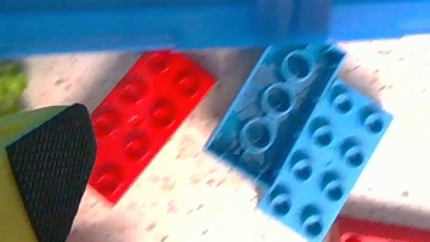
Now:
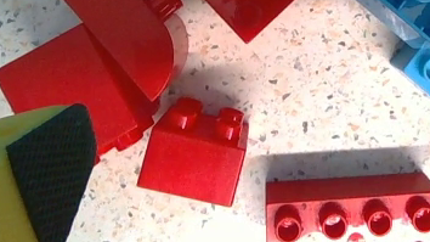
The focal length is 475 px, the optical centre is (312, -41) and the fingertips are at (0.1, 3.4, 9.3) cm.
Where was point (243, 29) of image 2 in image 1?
[110, 190]
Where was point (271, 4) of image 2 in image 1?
[131, 166]
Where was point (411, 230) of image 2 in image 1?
out of view
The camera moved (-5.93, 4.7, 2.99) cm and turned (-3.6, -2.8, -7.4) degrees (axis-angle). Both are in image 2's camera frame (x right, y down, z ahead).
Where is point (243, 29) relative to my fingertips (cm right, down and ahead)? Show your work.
Match in image 1: (110, 190)
Lens distortion: small
Without the rotation = (110, 190) rotated by (3.6, 2.8, 7.4) degrees = (117, 125)
Disparity in x = 117 - 243 = -126 px
Pixels from centre = 117 - 312 = -195 px
Depth = (focal length * move right - pixels from centre * move ahead) / disparity = (475 * (-5.93) - (-195) * 2.99) / (-126) = (-2816.75 - (-583.05)) / (-126) = -2233.7 / (-126) = 17.7 cm
Right of the camera = (x - centre x) * depth / focal length = (243 - 312) * 17.7 / 475 = -2.6 cm
Down from the camera = (y - centre y) * depth / focal length = (29 - (-41)) * 17.7 / 475 = 2.6 cm
Offset = (right, down, depth) - fingertips = (-2.6, 2.6, 17.7) - (0.1, 3.4, 9.3) = (-2.7, -0.8, 8.4) cm
Would closing now pinch that exact spot? no
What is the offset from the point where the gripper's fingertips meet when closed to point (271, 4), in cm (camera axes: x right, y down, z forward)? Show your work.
Match in image 1: (131, 166)
Lens distortion: small
Without the rotation = (131, 166) rotated by (3.6, 2.8, 7.4) degrees = (139, 106)
Disparity in x = 139 - 271 = -132 px
Pixels from centre = 139 - 312 = -173 px
Depth = (focal length * move right - pixels from centre * move ahead) / disparity = (475 * (-5.93) - (-173) * 2.99) / (-132) = (-2816.75 - (-517.27)) / (-132) = -2299.48 / (-132) = 17.4 cm
Right of the camera = (x - centre x) * depth / focal length = (271 - 312) * 17.4 / 475 = -1.5 cm
Down from the camera = (y - centre y) * depth / focal length = (4 - (-41)) * 17.4 / 475 = 1.6 cm
Offset = (right, down, depth) - fingertips = (-1.5, 1.6, 17.4) - (0.1, 3.4, 9.3) = (-1.6, -1.8, 8.1) cm
Would closing now pinch that exact spot? no
